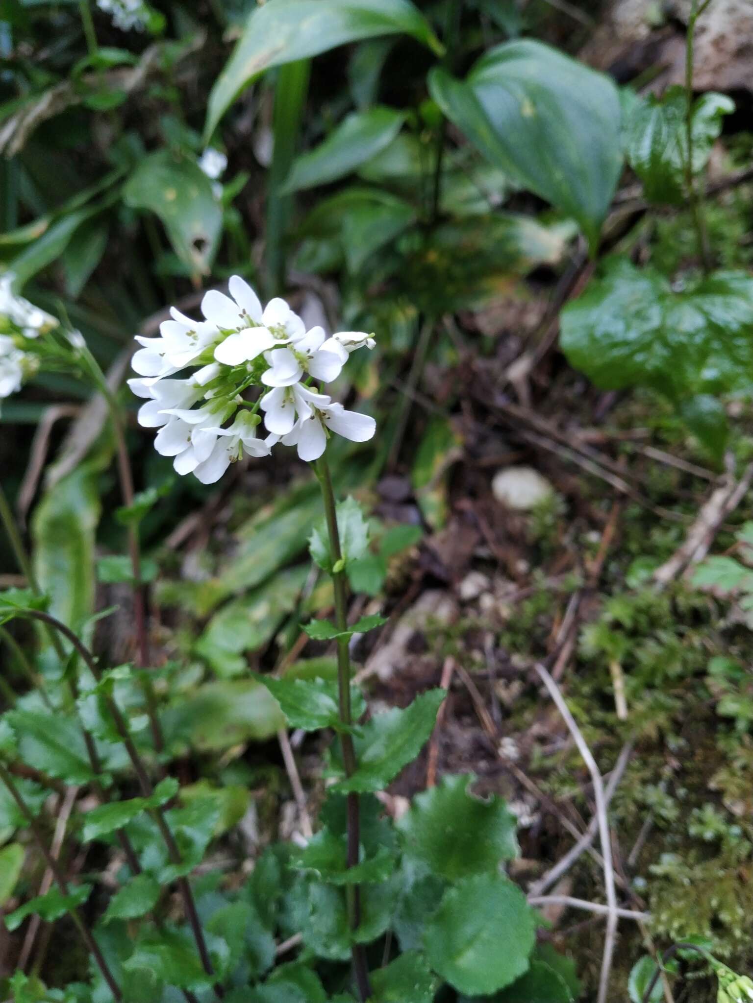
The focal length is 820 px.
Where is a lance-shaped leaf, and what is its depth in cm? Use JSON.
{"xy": [541, 126], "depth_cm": 22.7}
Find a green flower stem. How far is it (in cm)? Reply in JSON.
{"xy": [134, 547], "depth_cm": 20.4}
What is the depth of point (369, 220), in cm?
26.1
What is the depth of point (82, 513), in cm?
28.9
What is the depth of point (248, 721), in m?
0.22
